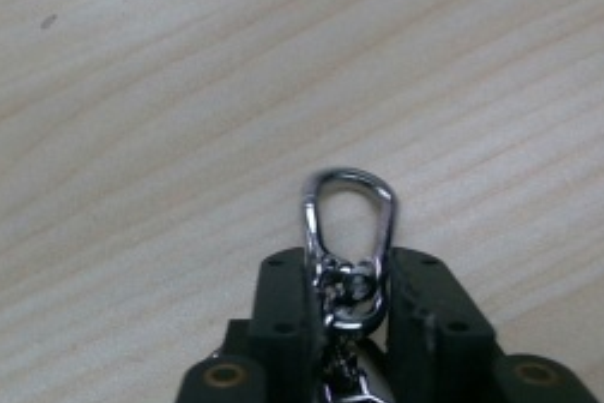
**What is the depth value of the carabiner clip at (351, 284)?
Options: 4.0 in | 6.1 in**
4.0 in

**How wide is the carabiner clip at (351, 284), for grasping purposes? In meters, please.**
0.016 m.

